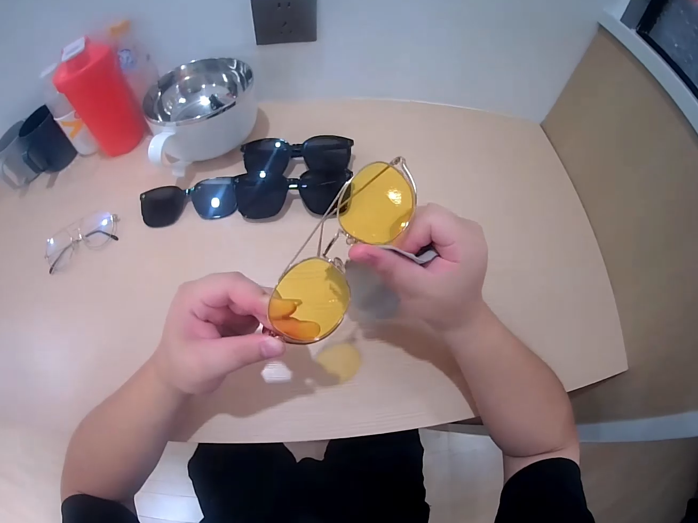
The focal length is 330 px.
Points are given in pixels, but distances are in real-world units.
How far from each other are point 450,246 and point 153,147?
0.337m

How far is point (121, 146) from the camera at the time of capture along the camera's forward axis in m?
0.415

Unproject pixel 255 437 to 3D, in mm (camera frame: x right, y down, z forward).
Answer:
(-92, 177, 288)

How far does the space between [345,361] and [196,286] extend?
185 millimetres

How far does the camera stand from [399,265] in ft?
0.723

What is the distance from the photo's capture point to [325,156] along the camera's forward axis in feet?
1.371

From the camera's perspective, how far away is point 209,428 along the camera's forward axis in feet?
0.923

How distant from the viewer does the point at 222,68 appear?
0.359 meters

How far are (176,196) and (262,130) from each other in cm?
16.1

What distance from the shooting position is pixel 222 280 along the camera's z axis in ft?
0.665

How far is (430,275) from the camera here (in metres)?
0.225

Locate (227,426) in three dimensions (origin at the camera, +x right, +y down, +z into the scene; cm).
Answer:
(-12.1, 16.5, 28.5)

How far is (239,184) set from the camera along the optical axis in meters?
0.400

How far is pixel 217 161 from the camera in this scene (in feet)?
1.404

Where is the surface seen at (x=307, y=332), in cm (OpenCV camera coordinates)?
(-2.8, 4.7, 21.4)

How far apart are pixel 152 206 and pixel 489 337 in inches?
16.49
